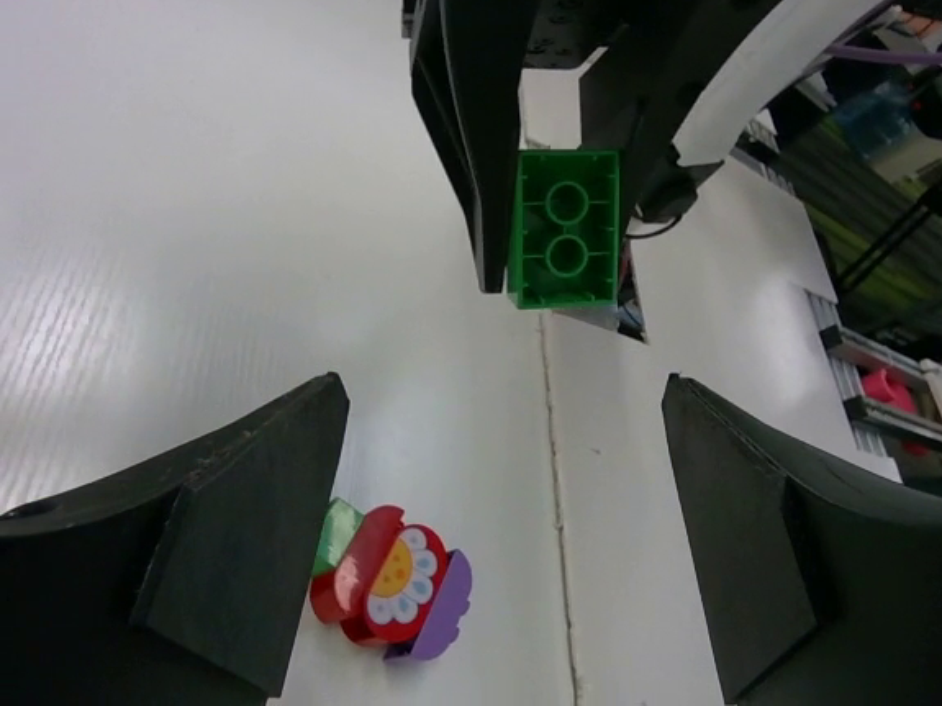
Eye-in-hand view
1. Suppose the picture is rotated 180 degrees. Which side of the gripper would the purple plastic toy brick seen at 438,633 then be on, left or right?
1: right
2: left
1
2. From the camera's view, to which side is the purple plastic toy brick seen at 438,633 displaced from the gripper, right or left?
1: left
2: right
1
